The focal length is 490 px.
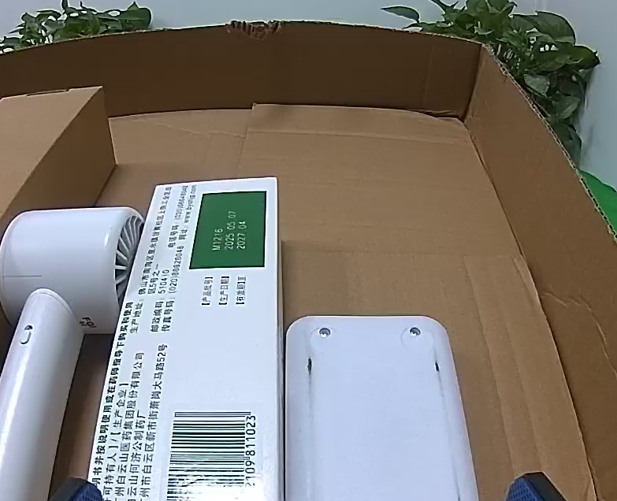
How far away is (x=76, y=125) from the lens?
24.9 cm

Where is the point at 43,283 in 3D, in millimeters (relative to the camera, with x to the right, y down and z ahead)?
(-110, 10, 181)

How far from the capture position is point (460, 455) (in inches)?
5.81

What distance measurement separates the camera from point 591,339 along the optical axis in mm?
196

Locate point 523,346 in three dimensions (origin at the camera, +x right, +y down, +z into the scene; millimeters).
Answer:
(107, 45, 221)

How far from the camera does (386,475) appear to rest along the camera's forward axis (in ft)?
0.47

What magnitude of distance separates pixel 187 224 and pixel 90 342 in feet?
0.23

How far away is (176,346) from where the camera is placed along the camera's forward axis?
0.17 m

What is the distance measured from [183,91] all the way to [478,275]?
26.0 centimetres

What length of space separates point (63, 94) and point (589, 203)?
11.98 inches

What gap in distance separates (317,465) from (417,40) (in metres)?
0.32

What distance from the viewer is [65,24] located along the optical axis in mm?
916

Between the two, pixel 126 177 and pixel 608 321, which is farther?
pixel 126 177

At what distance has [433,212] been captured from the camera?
289 mm

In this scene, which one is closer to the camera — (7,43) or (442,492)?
(442,492)

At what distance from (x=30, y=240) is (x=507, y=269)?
0.24 metres

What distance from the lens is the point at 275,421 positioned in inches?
5.80

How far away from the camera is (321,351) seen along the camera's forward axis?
0.18 metres

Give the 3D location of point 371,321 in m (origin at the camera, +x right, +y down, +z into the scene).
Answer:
(0.025, 0.028, 0.191)

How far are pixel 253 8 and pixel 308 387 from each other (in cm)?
102.6

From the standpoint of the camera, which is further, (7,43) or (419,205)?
(7,43)

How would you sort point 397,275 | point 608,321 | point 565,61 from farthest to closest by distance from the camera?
point 565,61 > point 397,275 > point 608,321

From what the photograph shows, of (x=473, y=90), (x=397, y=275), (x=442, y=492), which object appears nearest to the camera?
(x=442, y=492)
